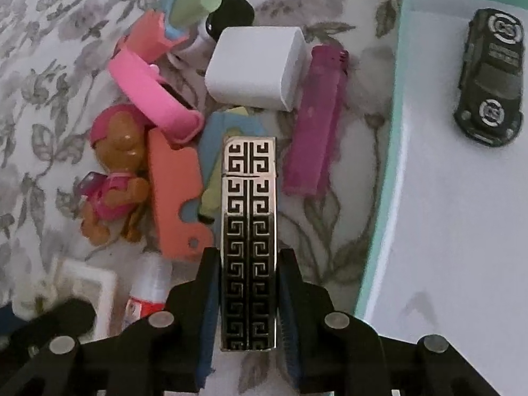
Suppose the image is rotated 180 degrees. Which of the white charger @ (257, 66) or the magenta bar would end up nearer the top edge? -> the magenta bar
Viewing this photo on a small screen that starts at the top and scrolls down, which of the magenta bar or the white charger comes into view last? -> the magenta bar
